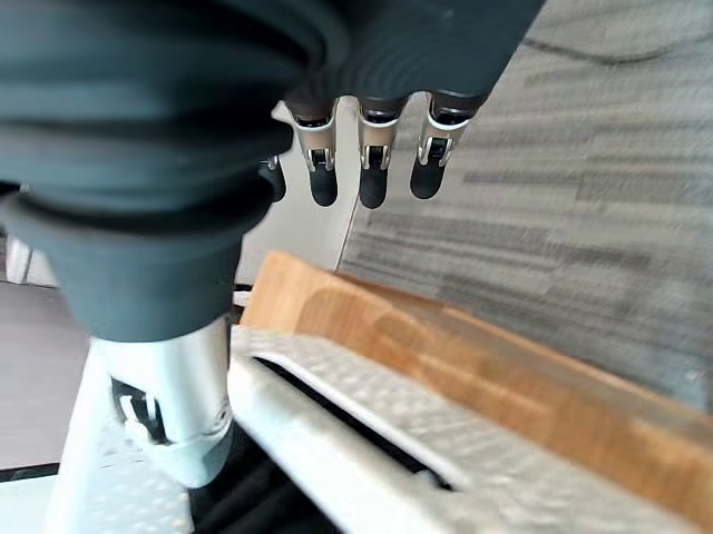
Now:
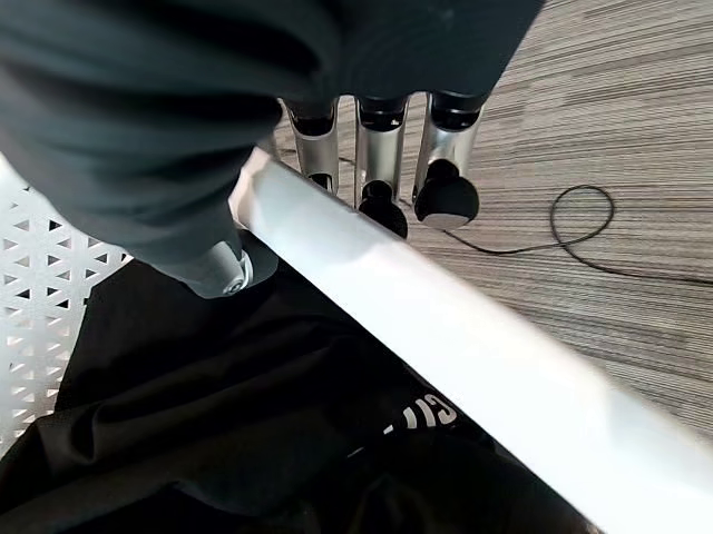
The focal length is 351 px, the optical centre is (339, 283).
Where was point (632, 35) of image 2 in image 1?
out of view
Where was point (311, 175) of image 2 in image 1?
on the gripper
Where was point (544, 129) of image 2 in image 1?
out of view
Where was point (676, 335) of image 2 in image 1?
out of view
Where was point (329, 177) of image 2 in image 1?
on the gripper
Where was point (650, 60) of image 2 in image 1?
out of view
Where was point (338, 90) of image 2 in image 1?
on the gripper
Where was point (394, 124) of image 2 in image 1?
on the gripper
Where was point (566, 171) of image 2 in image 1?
out of view
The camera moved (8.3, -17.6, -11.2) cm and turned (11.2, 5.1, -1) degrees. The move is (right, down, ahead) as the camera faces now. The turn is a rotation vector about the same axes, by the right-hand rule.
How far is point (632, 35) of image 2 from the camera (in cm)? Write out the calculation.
Match in image 1: out of view, so can't triangulate
Estimated depth ≈ 65.3 cm
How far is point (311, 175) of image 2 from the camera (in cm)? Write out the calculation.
Match in image 1: it moves with the camera, so can't triangulate
Estimated depth ≈ 12.7 cm
